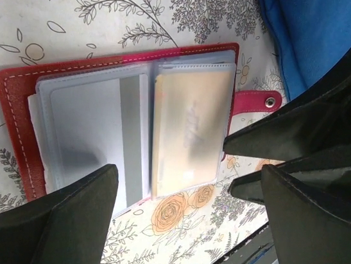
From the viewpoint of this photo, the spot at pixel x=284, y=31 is 22.5 cm away.
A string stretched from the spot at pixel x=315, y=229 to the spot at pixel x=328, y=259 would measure 1.0 cm.
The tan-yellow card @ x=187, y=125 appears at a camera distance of 18.6 cm.
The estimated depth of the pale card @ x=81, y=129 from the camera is 14.0 cm.
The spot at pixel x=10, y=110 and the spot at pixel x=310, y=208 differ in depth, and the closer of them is the spot at pixel x=310, y=208.
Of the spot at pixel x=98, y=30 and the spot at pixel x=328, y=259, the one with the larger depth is the spot at pixel x=98, y=30.
